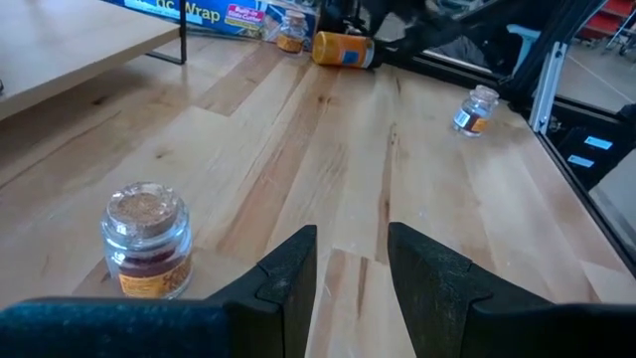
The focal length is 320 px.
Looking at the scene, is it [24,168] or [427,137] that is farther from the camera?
[427,137]

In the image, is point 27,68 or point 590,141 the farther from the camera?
point 590,141

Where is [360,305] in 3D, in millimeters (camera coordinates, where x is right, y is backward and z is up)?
(25, -204, -79)

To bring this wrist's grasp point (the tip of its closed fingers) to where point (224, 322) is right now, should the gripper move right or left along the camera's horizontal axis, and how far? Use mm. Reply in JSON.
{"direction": "left", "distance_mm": 20}

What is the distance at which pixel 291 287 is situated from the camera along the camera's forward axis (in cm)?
6.3

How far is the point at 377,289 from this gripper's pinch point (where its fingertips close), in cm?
12.3

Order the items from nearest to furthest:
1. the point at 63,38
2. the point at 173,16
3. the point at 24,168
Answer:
1. the point at 24,168
2. the point at 63,38
3. the point at 173,16

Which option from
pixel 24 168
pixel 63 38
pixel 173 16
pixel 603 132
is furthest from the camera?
pixel 603 132

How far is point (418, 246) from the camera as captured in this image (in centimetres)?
8.3

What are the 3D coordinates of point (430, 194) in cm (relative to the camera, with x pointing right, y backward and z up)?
(10.7, -31.3, -1.3)

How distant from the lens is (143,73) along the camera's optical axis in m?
0.36

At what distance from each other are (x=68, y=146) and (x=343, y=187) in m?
0.23

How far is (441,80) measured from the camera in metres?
0.59

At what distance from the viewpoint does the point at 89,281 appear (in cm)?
17.6

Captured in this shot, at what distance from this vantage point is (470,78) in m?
0.58

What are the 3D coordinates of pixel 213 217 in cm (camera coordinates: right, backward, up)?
(-7.7, -23.0, -2.6)

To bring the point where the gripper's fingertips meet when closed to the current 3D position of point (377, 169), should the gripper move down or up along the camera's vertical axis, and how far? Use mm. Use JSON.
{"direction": "up", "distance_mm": 31}

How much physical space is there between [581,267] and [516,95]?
38.8 centimetres

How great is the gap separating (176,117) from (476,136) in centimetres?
37.3

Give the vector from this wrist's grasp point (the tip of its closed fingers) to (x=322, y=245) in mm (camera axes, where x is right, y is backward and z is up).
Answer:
(-9, -125, -27)

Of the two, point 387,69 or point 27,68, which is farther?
point 387,69

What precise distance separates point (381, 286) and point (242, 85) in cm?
29.2

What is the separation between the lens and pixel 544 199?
0.36 metres

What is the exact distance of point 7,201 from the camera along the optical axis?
0.661ft

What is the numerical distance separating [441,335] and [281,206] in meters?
0.20

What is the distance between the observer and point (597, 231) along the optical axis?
332 mm

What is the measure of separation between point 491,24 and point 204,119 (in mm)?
515
